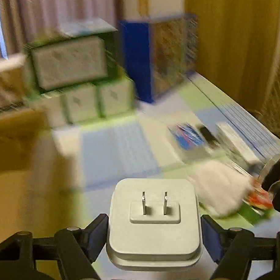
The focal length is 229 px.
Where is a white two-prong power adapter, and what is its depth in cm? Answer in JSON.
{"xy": [154, 223], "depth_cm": 13.1}
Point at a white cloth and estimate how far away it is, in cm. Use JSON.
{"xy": [218, 186], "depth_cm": 34.1}
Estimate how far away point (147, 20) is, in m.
0.51
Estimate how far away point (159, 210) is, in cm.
13.6
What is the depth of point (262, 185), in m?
0.20
